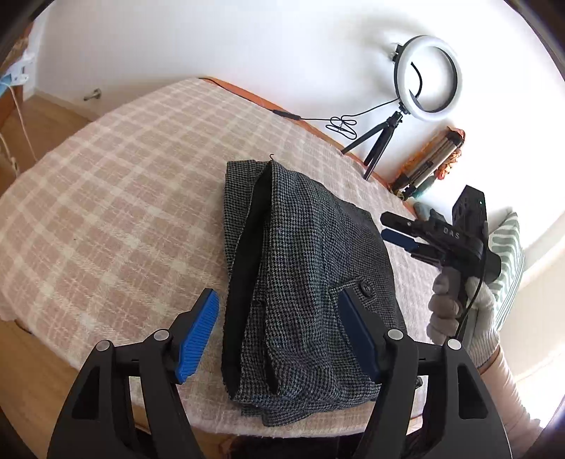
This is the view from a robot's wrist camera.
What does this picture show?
It shows a dark, folded garment on a plaid bed, with your gripper in front of it and a gloved hand holding another gripper on the right.
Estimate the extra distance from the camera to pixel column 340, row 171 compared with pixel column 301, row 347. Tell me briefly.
Approximately 29.6 cm.
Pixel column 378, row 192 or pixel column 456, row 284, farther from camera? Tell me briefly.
Farther: pixel column 378, row 192
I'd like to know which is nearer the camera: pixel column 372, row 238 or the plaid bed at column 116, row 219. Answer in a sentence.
That would be the plaid bed at column 116, row 219.
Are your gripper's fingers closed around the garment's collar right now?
No, they're open.
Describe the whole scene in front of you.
A dark, textured garment lies partly folded on a bed with a beige and white plaid cover, with black gripper fingers with blue pads in the foreground. On the right, a gloved hand holds another black gripper with blue tips near the garment. A ring light on a small black tripod stands at the far side of the bed against a white wall.
